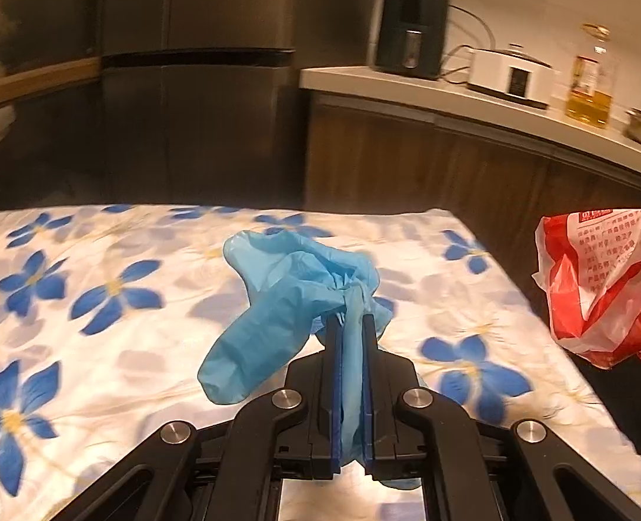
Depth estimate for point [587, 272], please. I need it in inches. 4.9
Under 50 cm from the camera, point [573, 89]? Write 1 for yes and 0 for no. 0
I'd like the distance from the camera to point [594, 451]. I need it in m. 0.194
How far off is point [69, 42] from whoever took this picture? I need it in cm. 86.1
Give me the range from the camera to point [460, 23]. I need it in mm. 1026
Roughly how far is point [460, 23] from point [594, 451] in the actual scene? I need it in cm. 132.8
